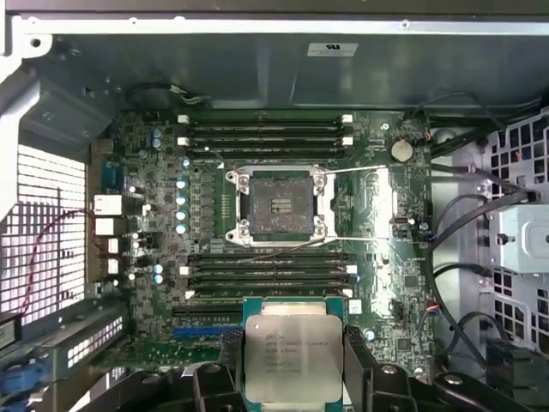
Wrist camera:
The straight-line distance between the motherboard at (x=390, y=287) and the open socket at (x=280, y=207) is 0.128m.
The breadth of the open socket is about 0.086m.
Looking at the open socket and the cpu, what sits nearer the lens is the cpu.
